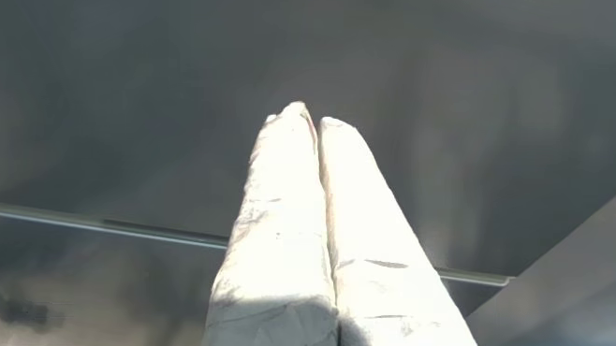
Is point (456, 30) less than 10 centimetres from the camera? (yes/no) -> no
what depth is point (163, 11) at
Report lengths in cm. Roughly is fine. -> It's roughly 17 centimetres from the lens.
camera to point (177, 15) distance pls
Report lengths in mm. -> That's 173 millimetres.
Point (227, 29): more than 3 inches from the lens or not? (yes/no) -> yes
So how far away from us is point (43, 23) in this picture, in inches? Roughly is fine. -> Roughly 7 inches from the viewpoint.
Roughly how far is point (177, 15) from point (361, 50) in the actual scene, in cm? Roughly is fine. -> Around 5 centimetres.
